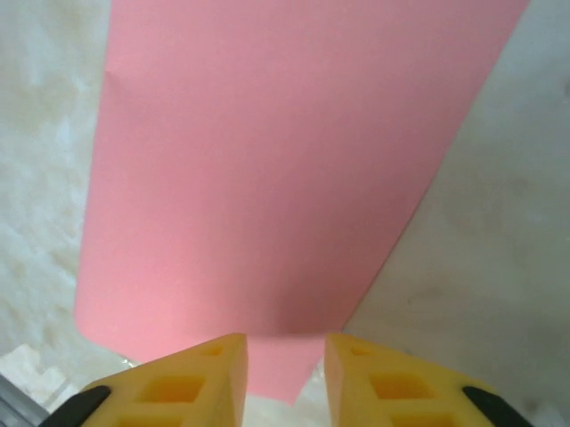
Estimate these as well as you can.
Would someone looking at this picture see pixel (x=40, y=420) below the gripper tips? yes
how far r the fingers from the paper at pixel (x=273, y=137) 2.2 in
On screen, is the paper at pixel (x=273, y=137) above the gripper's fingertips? yes
